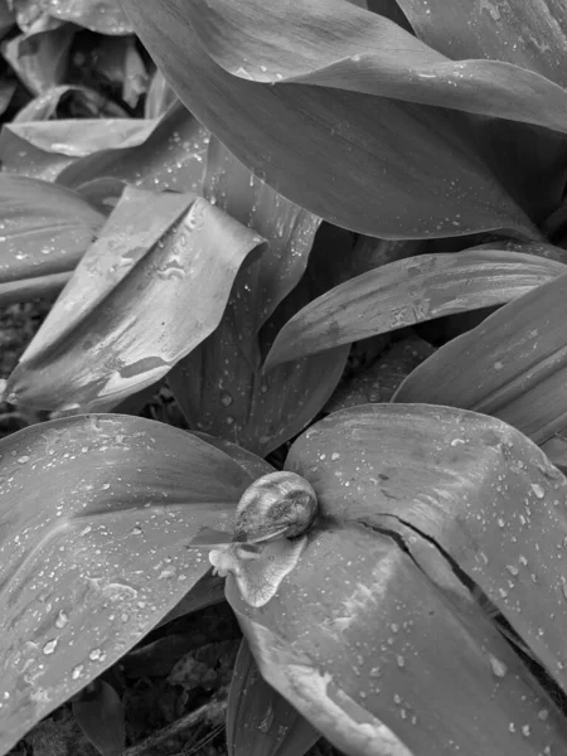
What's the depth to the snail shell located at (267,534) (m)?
0.270
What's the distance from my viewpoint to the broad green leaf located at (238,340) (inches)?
13.2
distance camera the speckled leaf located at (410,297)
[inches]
12.0
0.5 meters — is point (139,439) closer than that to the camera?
yes
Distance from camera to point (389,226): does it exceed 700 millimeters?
no
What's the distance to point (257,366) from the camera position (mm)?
337
